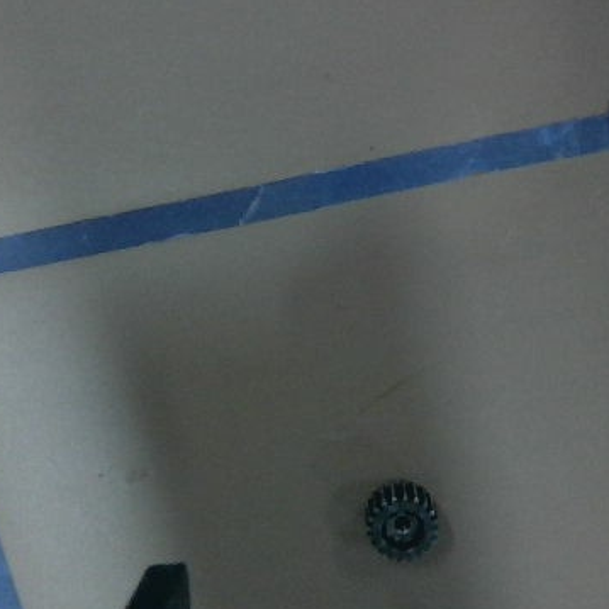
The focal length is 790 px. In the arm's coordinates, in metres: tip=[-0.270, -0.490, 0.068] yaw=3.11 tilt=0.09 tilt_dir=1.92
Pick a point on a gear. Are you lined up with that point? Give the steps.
Gear: pixel (402, 519)
Where the gripper would land: (394, 435)
Offset right in the picture ~ 0.002 m
Offset up in the picture ~ -0.026 m
Picture right, in the arm's axes = (cos(yaw), sin(yaw)) = (cos(3.11), sin(3.11)) = (-1.000, 0.032)
Picture up, in the arm's axes = (-sin(yaw), cos(yaw)) = (-0.032, -1.000)
Move = offset right * picture right + offset up * picture up = 0.002 * (-1.000, 0.032) + (-0.026) * (-0.032, -1.000) = (-0.001, 0.026) m
Target = tip + move = (-0.270, -0.490) + (-0.001, 0.026) = (-0.271, -0.464) m
Length of the move = sqrt((-0.001)**2 + 0.026**2) = 0.026 m
Lined up (within 0.02 m)? 0.026 >= 0.02, so no
